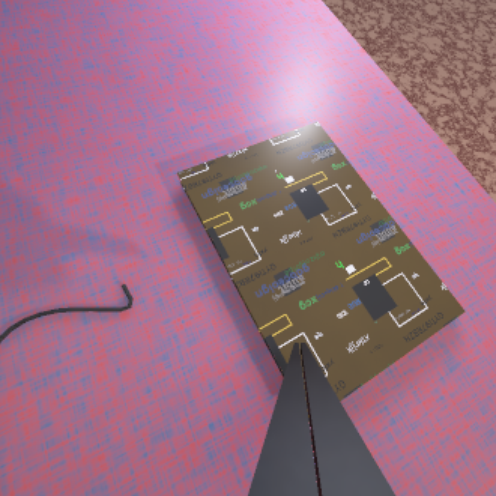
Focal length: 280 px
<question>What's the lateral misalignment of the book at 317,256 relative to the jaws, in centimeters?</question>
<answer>2.2 centimeters to the right</answer>
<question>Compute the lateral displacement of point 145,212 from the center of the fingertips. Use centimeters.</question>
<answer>11.8 centimeters to the left</answer>
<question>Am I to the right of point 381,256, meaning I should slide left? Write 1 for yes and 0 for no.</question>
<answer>0</answer>
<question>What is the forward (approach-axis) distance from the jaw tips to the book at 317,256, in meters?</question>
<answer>~0.085 meters</answer>
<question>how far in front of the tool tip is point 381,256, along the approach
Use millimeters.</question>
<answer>~89 millimeters</answer>
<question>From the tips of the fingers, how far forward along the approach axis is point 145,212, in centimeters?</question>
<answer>~11.4 centimeters</answer>
